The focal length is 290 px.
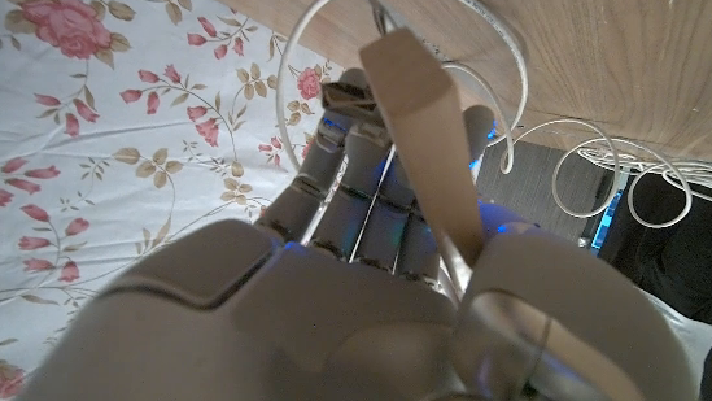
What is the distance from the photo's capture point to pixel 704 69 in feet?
0.58

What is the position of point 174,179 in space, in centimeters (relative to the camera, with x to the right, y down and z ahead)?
(-25.6, -2.7, 44.1)

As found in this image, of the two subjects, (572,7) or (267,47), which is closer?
(572,7)

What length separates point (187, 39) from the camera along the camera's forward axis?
40.0cm

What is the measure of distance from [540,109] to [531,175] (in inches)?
64.01

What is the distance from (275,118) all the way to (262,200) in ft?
0.44

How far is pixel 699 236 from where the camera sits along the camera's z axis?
1.00m

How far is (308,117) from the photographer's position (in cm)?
54.1

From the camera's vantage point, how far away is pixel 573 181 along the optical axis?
1.61m

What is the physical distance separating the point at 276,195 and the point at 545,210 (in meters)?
1.77

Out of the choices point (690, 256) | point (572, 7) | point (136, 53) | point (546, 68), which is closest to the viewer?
point (572, 7)

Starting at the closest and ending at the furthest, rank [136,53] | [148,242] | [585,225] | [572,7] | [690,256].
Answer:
[572,7], [136,53], [148,242], [690,256], [585,225]

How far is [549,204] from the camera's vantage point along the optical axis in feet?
5.56

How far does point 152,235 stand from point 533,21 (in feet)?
1.68

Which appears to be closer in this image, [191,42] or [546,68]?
[546,68]

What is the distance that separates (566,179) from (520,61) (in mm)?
1790

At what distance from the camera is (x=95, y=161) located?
38.4 cm

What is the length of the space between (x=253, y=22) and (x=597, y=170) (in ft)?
6.20

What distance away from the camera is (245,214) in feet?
1.71

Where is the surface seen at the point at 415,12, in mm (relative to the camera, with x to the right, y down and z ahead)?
(52, -148, 242)

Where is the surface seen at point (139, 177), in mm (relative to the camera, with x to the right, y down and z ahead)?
(-285, -29, 415)

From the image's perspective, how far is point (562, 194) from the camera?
1.65 meters

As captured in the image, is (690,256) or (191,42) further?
(690,256)
